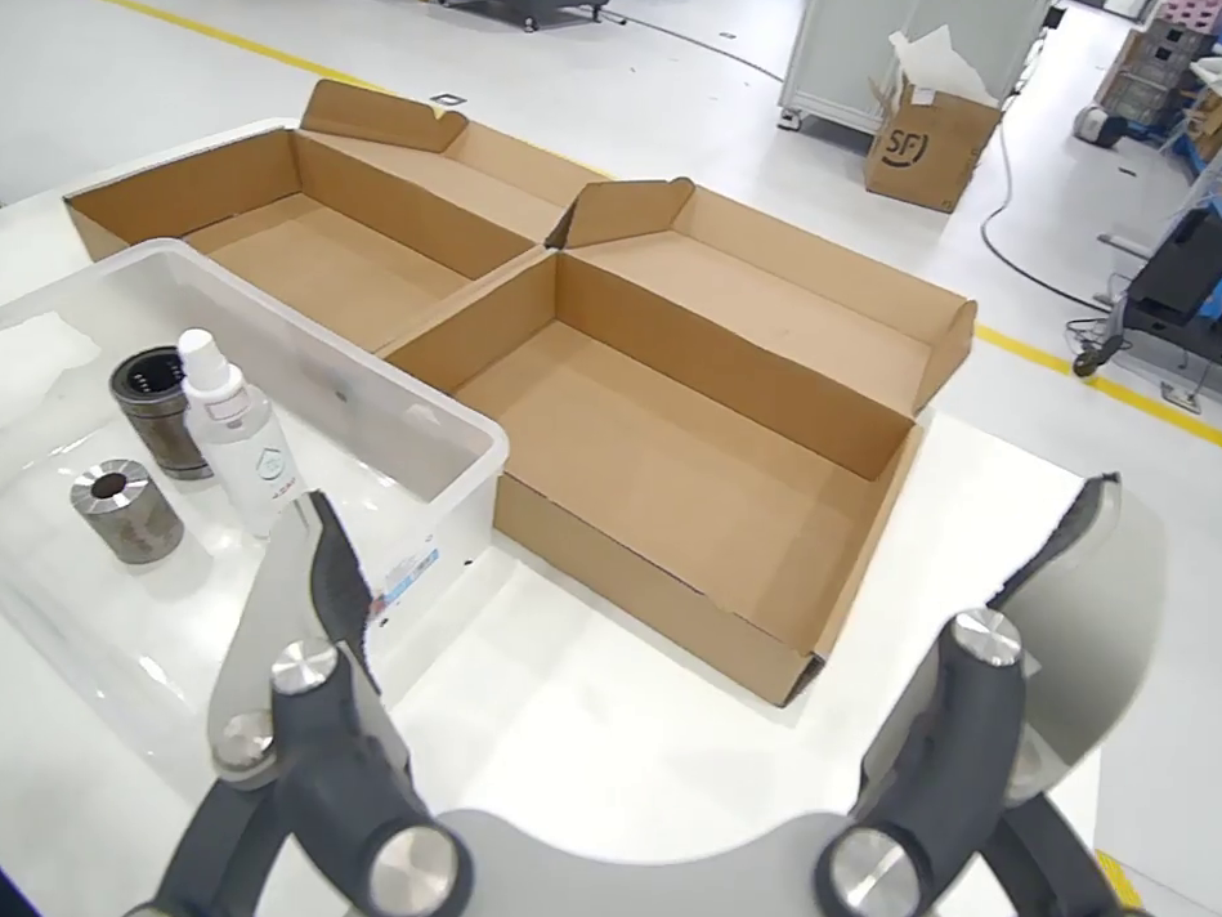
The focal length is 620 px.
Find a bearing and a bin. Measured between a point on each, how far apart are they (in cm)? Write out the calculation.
Bearing: pixel (156, 417), depth ≈ 34.4 cm
Bin: pixel (435, 417), depth ≈ 35.0 cm
Difference in the image plane ≈ 16.4 cm
Depth difference = 35.0 - 34.4 = 0.6 cm
Total distance = √(difference in the image plane² + depth difference²) = √(16.4² + 0.6²) = 16.4 cm
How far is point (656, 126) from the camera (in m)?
2.48
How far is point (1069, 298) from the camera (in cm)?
203.9
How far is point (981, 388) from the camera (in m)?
1.61
